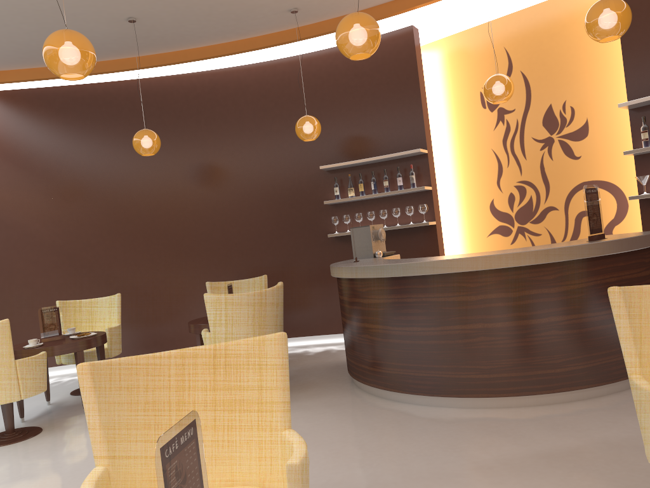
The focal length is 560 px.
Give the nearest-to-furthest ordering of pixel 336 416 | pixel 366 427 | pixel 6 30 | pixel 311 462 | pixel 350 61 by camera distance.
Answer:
pixel 311 462 → pixel 366 427 → pixel 336 416 → pixel 6 30 → pixel 350 61

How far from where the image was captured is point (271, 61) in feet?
24.5

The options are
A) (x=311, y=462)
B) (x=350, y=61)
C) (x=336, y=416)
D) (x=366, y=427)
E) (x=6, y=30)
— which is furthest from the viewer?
(x=350, y=61)

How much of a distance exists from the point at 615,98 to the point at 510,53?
137cm

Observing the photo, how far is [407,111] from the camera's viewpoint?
6.91 metres

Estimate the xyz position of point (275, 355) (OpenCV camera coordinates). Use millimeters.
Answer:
(-179, 406, 2051)

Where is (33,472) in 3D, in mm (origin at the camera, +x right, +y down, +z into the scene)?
(-1989, 1556, 3838)

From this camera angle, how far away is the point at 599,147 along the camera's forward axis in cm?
630

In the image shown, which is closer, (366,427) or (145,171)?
(366,427)

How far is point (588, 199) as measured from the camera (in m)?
4.16

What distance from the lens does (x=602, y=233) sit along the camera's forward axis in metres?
4.26

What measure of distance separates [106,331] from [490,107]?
5263 millimetres

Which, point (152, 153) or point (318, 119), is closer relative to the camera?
point (152, 153)

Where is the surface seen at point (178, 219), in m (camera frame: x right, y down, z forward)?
(-1.98, -0.33, 7.61)

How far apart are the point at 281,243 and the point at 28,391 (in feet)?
12.0

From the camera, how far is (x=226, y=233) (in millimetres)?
7595

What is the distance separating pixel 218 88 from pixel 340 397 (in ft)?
15.4

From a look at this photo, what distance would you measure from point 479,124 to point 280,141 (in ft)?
8.50

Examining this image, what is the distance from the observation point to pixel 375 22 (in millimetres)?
3598

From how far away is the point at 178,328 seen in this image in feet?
25.0

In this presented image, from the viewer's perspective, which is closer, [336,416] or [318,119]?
[336,416]

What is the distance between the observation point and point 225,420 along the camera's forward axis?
214 cm

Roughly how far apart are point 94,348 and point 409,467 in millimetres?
4205
